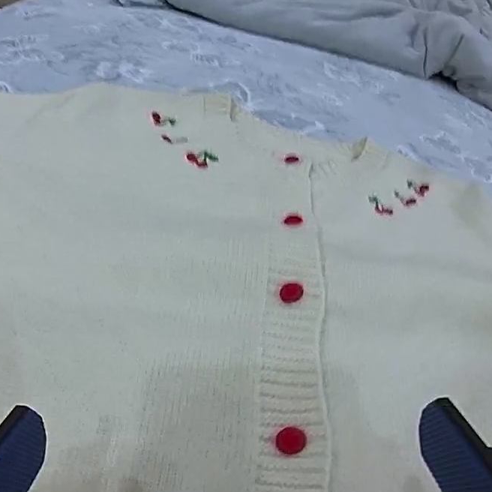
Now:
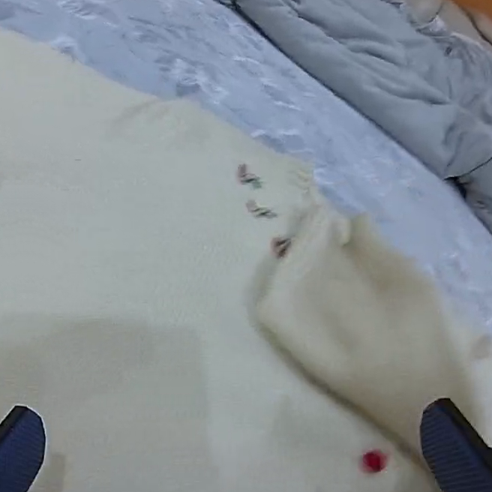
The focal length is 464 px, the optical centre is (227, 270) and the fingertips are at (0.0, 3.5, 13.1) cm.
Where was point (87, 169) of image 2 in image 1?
[9, 159]
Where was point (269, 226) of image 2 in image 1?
[189, 152]
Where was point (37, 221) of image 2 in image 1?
out of view
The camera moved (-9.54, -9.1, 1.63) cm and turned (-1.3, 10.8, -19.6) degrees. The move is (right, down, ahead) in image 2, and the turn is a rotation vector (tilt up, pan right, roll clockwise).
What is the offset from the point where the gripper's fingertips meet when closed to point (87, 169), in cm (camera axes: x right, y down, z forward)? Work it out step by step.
Match in image 1: (9, 159)
Lens distortion: too large to triangulate
Depth by eye ≈ 26.7 cm
Right of the camera ≈ -8.5 cm
Down from the camera ≈ -6.1 cm
From the fingertips = (right, down, depth) - fingertips = (-8.5, -6.1, 26.7) - (0.0, 3.5, 13.1) = (-8.5, -9.6, 13.6) cm
Would closing now pinch that exact spot? no
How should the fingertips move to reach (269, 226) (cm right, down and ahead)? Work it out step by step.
Match in image 1: (189, 152)
Lens distortion: small
Corrected for the turn = (189, 152) rotated by (1.3, -10.8, 19.6) degrees = (145, 117)
Parallax in x = 145 - 269 = -124 px
Pixels from centre = 145 - 227 = -82 px
Depth = (focal length * move right - pixels from centre * move ahead) / parallax = (464 * (-9.54) - (-82) * 1.63) / (-124) = (-4426.56 - (-133.66)) / (-124) = -4292.9 / (-124) = 34.6 cm
Right of the camera = (x - centre x) * depth / focal length = (269 - 227) * 34.6 / 464 = 3.1 cm
Down from the camera = (y - centre y) * depth / focal length = (226 - 270) * 34.6 / 464 = -3.3 cm
From the fingertips = (right, down, depth) - fingertips = (3.1, -3.3, 34.6) - (0.0, 3.5, 13.1) = (3.1, -6.8, 21.5) cm
Would closing now pinch that exact spot? no
